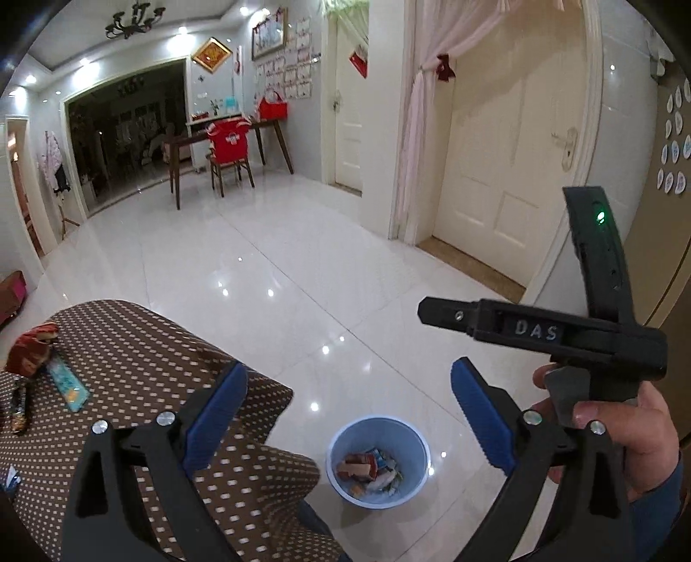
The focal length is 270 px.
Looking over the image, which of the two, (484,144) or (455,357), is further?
(484,144)

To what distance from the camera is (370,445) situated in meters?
0.691

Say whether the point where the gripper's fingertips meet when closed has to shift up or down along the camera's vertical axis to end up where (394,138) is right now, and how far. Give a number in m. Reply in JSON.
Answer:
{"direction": "up", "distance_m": 0.932}

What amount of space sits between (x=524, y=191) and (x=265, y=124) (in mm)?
2740

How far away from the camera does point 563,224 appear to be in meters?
0.988

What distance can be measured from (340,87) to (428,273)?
201.0 cm

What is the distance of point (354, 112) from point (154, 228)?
2.193 metres

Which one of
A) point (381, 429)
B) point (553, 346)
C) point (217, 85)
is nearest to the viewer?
point (553, 346)

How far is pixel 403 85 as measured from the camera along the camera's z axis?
1155mm

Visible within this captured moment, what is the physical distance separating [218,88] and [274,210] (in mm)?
3078

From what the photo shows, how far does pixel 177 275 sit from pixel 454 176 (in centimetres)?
192.3

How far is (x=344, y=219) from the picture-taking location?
6.734 ft

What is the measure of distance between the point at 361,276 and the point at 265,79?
10.237 feet

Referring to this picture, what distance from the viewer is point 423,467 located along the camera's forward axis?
537 millimetres

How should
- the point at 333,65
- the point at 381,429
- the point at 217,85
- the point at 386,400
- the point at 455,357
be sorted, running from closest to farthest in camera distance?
the point at 381,429
the point at 386,400
the point at 455,357
the point at 333,65
the point at 217,85

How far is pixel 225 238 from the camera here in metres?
1.820

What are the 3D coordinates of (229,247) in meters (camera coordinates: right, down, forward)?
(-0.826, -0.288, 1.711)

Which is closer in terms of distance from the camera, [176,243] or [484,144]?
[484,144]

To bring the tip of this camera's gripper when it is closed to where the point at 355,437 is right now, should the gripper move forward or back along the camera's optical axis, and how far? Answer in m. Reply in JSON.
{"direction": "forward", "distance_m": 0.518}

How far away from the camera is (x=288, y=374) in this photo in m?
1.002

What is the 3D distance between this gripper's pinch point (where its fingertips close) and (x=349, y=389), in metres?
0.899

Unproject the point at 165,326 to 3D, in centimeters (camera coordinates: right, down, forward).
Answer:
(-20.3, 4.1, 24.4)

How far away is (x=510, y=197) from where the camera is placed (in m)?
1.339

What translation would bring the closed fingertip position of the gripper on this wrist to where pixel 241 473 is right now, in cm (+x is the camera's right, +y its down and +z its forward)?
(-7.9, 10.1, 2.1)

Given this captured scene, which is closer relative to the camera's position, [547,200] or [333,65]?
[547,200]

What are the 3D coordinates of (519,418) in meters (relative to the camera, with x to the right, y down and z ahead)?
(0.055, 0.041, 0.065)

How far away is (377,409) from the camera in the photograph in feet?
2.947
